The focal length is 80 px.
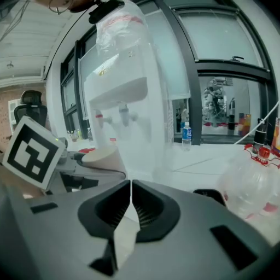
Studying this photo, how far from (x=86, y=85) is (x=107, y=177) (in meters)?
0.335

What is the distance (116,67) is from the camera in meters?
0.177

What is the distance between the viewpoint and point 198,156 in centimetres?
50.2

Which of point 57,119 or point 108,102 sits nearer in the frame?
point 108,102

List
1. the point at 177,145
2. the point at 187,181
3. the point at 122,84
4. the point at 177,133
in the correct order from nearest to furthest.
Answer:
the point at 122,84 → the point at 187,181 → the point at 177,145 → the point at 177,133

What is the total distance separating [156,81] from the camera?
6.24 inches

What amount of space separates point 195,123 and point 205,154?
248 millimetres

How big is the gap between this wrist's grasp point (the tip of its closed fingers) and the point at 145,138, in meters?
0.151

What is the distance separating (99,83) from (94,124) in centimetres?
15.7

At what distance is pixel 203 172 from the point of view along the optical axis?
0.365 m

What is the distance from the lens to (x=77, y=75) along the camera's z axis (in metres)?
1.010

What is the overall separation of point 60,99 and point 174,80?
2.433m

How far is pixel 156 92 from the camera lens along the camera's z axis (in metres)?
0.168

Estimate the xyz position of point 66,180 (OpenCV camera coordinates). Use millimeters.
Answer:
(-114, 65, 95)

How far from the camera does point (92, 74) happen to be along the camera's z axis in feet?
0.719

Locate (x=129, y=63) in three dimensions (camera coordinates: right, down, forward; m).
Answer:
(-0.021, -0.190, 0.162)

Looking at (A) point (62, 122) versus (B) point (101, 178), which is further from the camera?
(A) point (62, 122)

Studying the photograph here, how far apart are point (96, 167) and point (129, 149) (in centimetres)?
15.5

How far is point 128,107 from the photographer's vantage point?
0.232m

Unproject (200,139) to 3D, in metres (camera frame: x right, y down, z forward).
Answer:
(0.500, -0.006, 0.612)

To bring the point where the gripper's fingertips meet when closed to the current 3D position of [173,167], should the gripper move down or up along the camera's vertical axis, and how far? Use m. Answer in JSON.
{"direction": "down", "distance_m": 0.101}

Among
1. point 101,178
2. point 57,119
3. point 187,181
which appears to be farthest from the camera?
point 57,119

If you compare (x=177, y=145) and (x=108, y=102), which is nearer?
(x=108, y=102)

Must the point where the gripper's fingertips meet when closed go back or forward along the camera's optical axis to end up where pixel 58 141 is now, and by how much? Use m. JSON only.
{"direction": "back", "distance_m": 0.028}

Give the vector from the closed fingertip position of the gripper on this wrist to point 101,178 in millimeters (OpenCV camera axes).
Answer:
(-42, 13, 15)

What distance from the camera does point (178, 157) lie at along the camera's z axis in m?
0.536

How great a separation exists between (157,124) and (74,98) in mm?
1923
